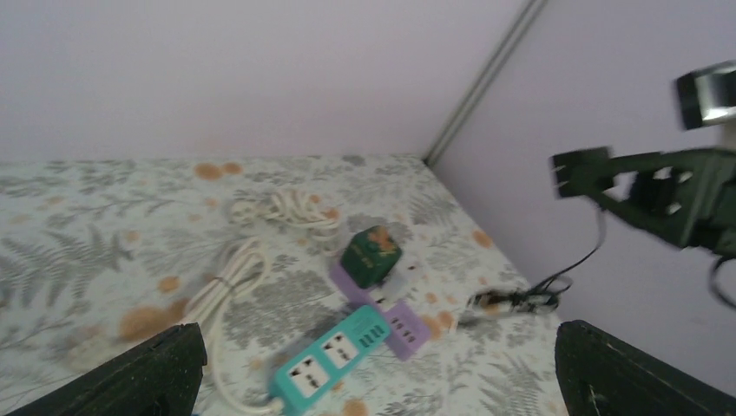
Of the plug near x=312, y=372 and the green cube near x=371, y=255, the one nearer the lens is the plug.
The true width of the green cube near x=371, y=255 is 7.5 cm.
